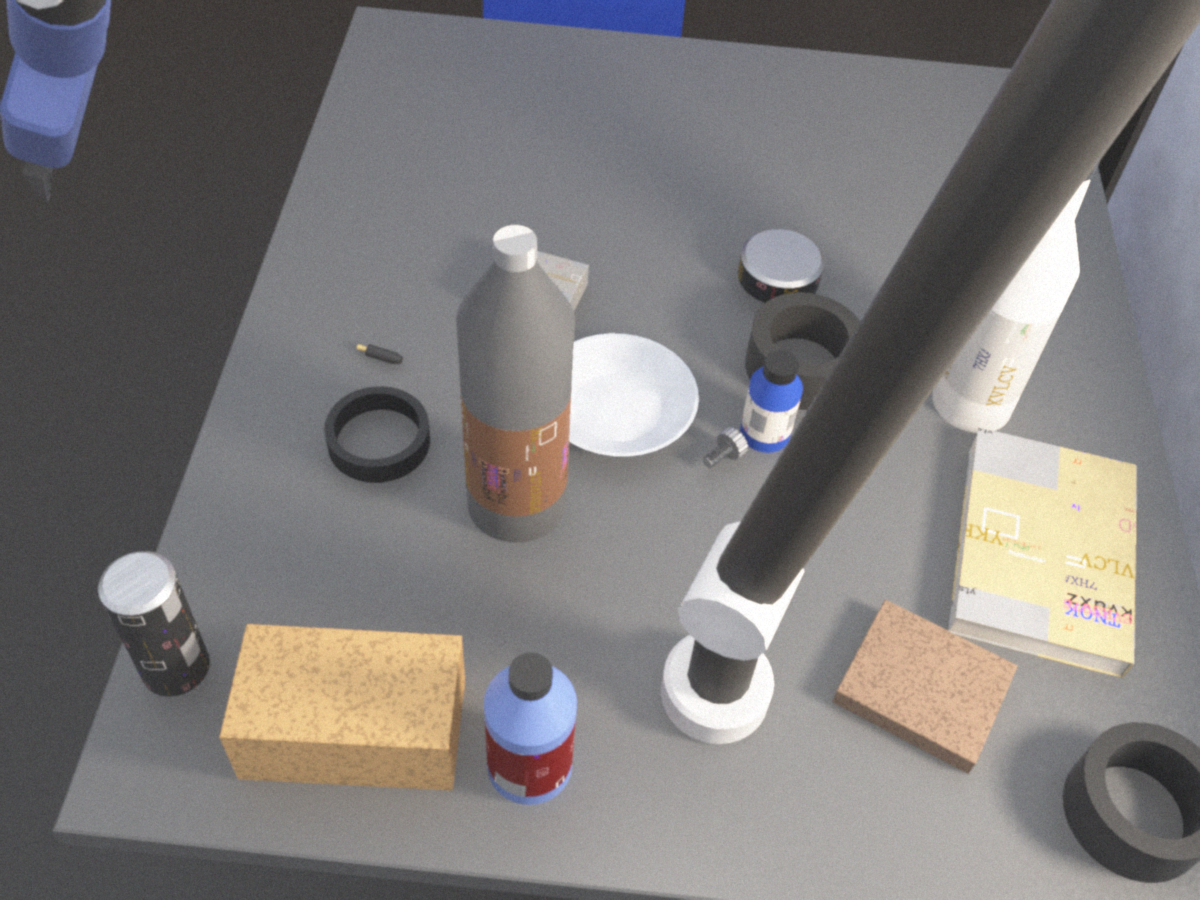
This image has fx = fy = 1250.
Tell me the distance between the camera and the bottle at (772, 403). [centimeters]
110.4 cm
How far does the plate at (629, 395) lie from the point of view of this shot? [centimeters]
118.8 cm
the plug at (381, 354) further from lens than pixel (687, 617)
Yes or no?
yes
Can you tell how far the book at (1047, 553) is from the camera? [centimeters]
107.3 cm
